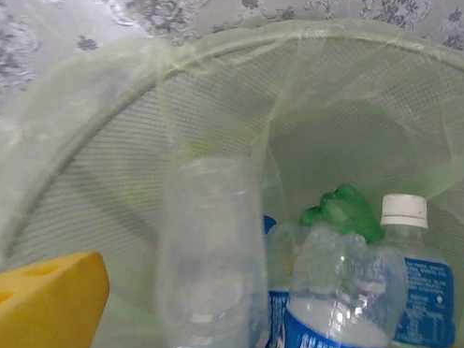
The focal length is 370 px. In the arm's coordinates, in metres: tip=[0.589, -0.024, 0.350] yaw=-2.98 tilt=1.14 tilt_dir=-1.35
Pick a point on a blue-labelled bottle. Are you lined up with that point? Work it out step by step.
Blue-labelled bottle: at (344, 317)
Going straight down, the gripper lands at: (315, 340)
Gap right in the picture ≈ 0.015 m
Gap up in the picture ≈ 0.009 m
Picture right, in the arm's axes = (cos(yaw), sin(yaw)) = (cos(-2.98), sin(-2.98)) = (-0.987, -0.161)
Picture up, in the arm's axes = (-sin(yaw), cos(yaw)) = (0.161, -0.987)
Move = gap right × picture right + gap up × picture up = 0.015 × (-0.987, -0.161) + 0.009 × (0.161, -0.987) = (-0.013, -0.011) m
Goal = tip + move = (0.589, -0.024) + (-0.013, -0.011) = (0.576, -0.035) m
Distance to move = √((-0.013)² + (-0.011)²) = 0.017 m
Lined up (within 0.02 m)? 0.017 < 0.02, so yes
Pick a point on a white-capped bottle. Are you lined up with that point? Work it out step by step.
White-capped bottle: at (409, 268)
Going straight down, the gripper lands at: (315, 340)
Gap right in the picture ≈ 0.056 m
Gap up in the picture ≈ 0.040 m
Picture right, in the arm's axes = (cos(yaw), sin(yaw)) = (cos(-2.98), sin(-2.98)) = (-0.987, -0.161)
Picture up, in the arm's axes = (-sin(yaw), cos(yaw)) = (0.161, -0.987)
Move = gap right × picture right + gap up × picture up = 0.056 × (-0.987, -0.161) + 0.040 × (0.161, -0.987) = (-0.049, -0.048) m
Goal = tip + move = (0.589, -0.024) + (-0.049, -0.048) = (0.540, -0.072) m
Distance to move = √((-0.049)² + (-0.048)²) = 0.069 m
Lined up (within 0.02 m)? 0.069 ≥ 0.02, so no
